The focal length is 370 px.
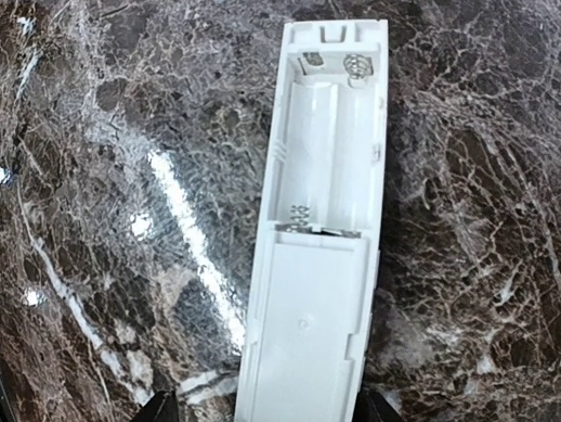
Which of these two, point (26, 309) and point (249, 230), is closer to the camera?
point (249, 230)

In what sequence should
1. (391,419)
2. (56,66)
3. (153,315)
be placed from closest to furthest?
(391,419), (153,315), (56,66)

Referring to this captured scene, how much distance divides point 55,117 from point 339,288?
15.0cm

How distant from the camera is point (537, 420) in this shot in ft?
0.262

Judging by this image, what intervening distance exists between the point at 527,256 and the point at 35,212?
190 millimetres

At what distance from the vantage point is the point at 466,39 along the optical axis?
10.3cm

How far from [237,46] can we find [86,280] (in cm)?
10.6

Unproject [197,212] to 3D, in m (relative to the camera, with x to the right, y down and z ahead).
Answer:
(-0.027, 0.000, 0.119)

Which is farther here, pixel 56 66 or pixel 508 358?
pixel 56 66

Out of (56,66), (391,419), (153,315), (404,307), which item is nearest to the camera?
(391,419)

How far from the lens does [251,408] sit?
0.266ft

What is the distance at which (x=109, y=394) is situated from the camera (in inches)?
4.68

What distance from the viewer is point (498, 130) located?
97 mm

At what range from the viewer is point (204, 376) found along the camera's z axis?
110 millimetres

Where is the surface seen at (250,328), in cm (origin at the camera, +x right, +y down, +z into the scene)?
(-0.7, 2.8, 8.5)

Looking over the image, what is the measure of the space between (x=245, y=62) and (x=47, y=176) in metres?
0.102

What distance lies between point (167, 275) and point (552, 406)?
0.429 ft

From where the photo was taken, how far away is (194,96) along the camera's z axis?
0.418ft

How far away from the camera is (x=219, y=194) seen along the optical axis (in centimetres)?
11.8

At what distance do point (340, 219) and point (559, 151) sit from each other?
73 mm

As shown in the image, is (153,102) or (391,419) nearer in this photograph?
(391,419)

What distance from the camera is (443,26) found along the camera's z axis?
10.6 centimetres

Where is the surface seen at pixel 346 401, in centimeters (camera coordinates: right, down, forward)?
(1.5, 4.3, 7.5)
